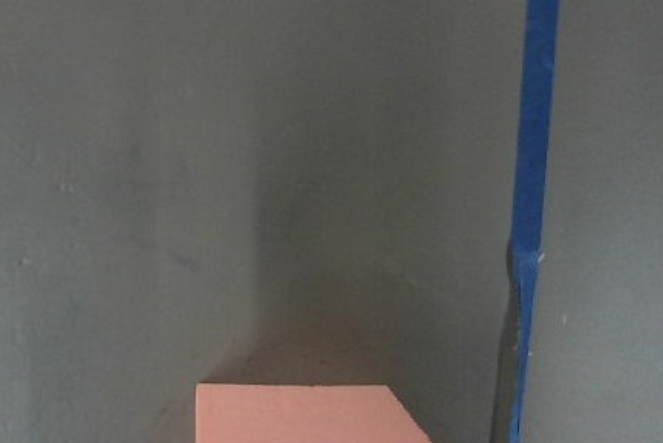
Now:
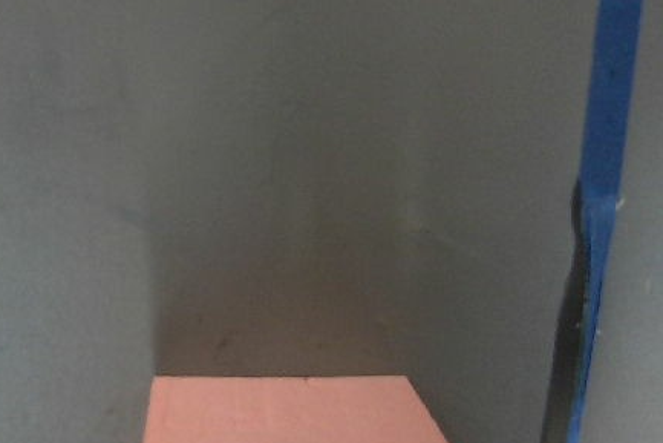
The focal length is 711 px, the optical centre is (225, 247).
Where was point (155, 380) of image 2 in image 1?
[199, 386]
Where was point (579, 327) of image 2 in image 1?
[515, 350]
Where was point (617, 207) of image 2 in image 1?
[539, 260]
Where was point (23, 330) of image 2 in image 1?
[101, 346]
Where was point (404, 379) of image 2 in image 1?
[386, 387]
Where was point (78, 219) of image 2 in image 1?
[147, 263]
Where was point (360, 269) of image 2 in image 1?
[352, 303]
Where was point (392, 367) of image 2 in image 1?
[376, 379]
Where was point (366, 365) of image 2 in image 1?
[357, 377]
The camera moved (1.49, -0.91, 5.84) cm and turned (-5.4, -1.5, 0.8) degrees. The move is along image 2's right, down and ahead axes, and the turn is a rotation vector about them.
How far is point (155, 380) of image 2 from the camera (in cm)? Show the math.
Same point in image 1: (199, 386)
Lens distortion: small
Without the rotation = (199, 386) rotated by (5.4, 1.5, -0.8) degrees = (219, 318)
Shift in x = 219 - 155 = 64 px
Pixels from centre = 219 - 225 = -6 px
Depth = (focal length · move right - pixels from centre · move ahead) / shift = (711 · 1.49 - (-6) · 5.84) / 64 = (1059.39 - (-35.04)) / 64 = 1094.43 / 64 = 17.1 cm
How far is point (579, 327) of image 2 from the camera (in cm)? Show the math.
Same point in image 1: (515, 350)
Lens distortion: small
Without the rotation = (515, 350) rotated by (5.4, 1.5, -0.8) degrees = (535, 279)
Shift in y = 279 - 327 = -48 px
Pixels from centre = 279 - 247 = 32 px
Depth = (focal length · move down - pixels from centre · move ahead) / shift = (711 · (-0.91) - 32 · 5.84) / (-48) = (-647.01 - 186.88) / (-48) = -833.89 / (-48) = 17.4 cm
